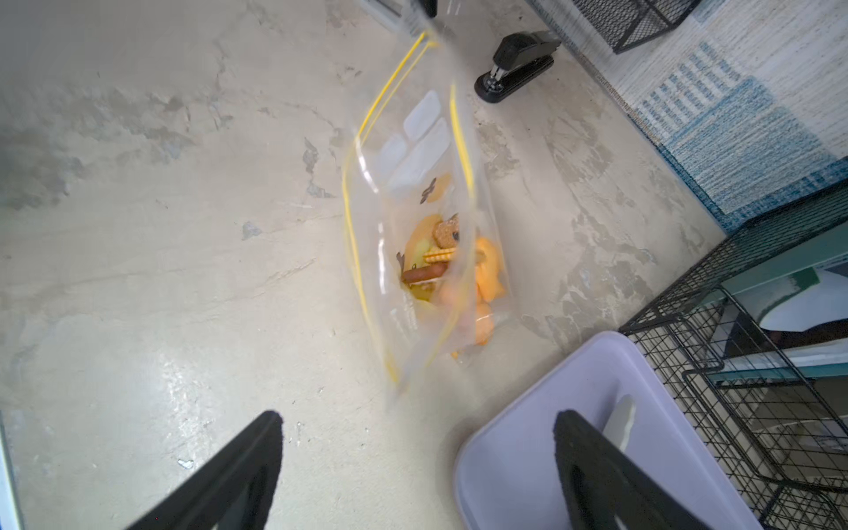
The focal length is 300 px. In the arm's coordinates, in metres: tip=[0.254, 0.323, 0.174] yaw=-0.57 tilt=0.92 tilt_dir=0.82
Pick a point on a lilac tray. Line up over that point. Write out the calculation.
Lilac tray: pixel (508, 492)
Spot straight below the gripper: (374, 420)
Gap right in the image ≈ 0.112 m
Gap up in the image ≈ -0.048 m
Image right, in the arm's axes = (cos(yaw), sin(yaw)) = (cos(-0.57), sin(-0.57)) = (0.842, -0.540)
Image up, in the arm's axes = (-sin(yaw), cos(yaw)) = (0.540, 0.842)
Move = gap right × image right + gap up × image up = 0.112 × (0.842, -0.540) + (-0.048) × (0.540, 0.842) = (0.068, -0.101) m
Target = tip + move = (0.254, 0.323) + (0.068, -0.101) = (0.322, 0.222) m
Distance to move = √(0.068² + (-0.101)²) = 0.122 m
Lined up before the move (within 0.02 m)? 0.122 ≥ 0.02, so no
